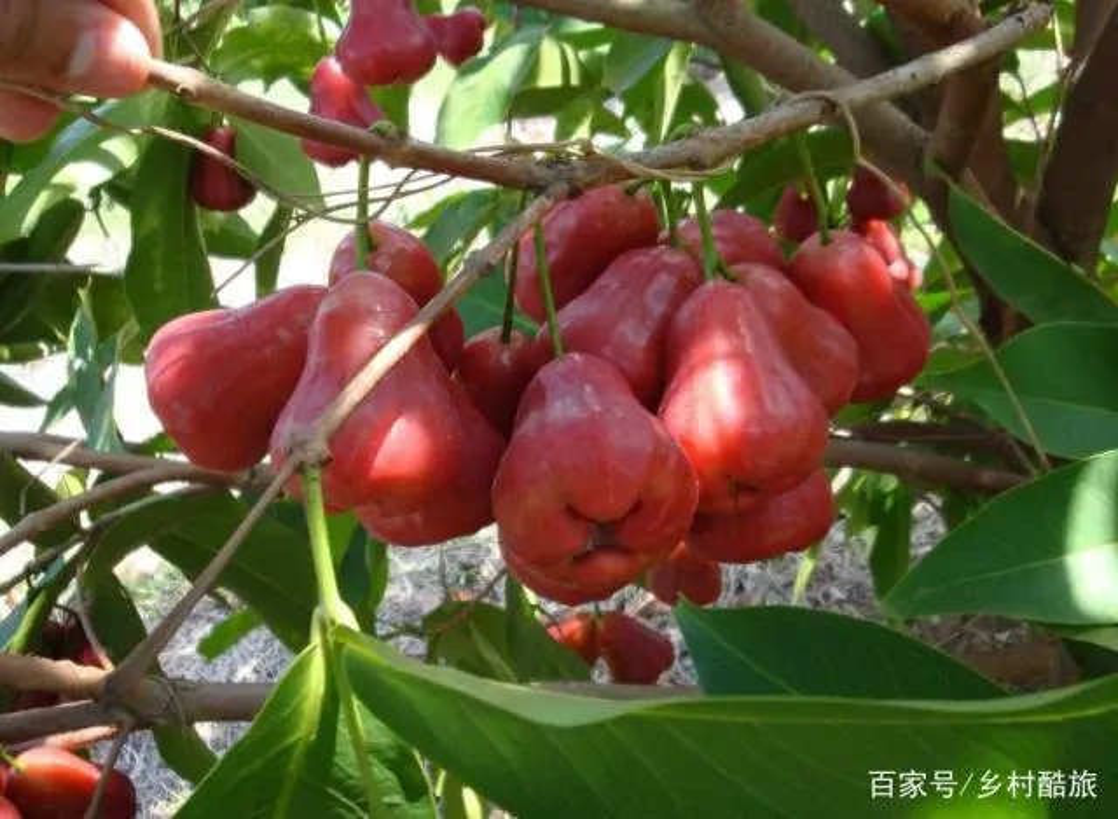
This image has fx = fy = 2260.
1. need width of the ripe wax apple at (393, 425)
Roughly 5 centimeters.
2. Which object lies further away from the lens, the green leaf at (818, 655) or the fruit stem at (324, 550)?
The green leaf.
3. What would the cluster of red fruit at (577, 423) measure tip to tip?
Roughly 19 centimeters.
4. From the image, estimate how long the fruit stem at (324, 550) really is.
Roughly 3 centimeters.
